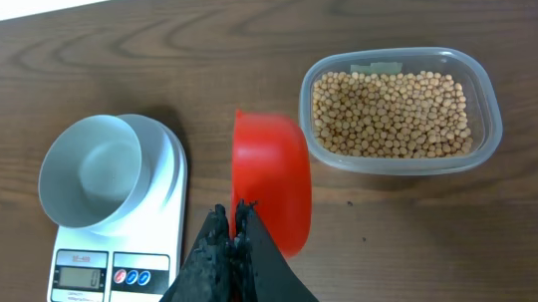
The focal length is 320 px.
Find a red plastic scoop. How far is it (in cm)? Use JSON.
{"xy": [271, 166], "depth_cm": 11.1}
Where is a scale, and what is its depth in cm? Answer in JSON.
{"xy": [117, 260], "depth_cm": 34.8}
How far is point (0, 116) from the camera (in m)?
0.513
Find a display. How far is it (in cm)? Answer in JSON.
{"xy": [77, 277], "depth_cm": 35.4}
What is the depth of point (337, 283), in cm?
30.5
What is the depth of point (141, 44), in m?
0.497
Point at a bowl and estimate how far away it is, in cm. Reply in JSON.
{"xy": [443, 61], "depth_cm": 30.0}
